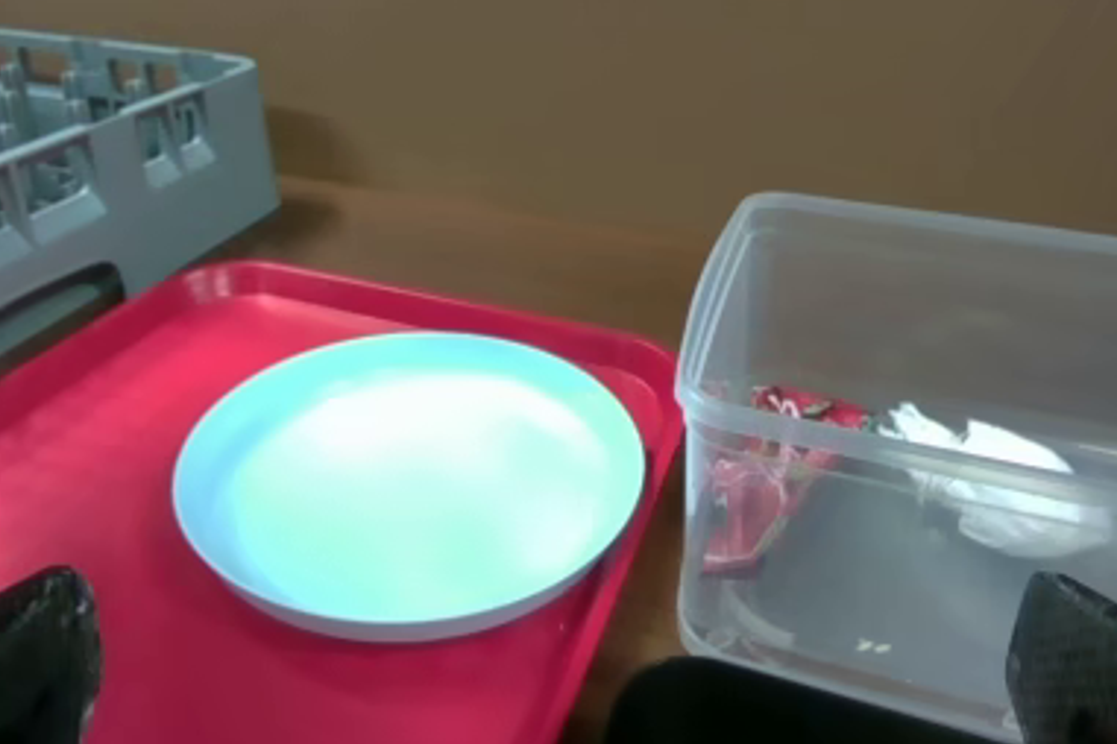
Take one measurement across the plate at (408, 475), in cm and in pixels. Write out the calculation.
Physical size ≈ 18.1 cm
Edge pixels: (174, 487), (640, 487)
Size in the image = 640 - 174 = 466 px
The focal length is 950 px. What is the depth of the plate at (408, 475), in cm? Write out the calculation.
Depth = focal length * physical size / size in the image = 950 * 18.1 / 466 = 36.9 cm
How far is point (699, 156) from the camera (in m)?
0.61
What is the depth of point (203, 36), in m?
0.70
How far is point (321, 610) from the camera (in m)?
0.33
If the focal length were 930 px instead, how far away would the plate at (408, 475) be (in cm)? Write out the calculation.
Depth = focal length * physical size / size in the image = 930 * 18.1 / 466 = 36.1 cm
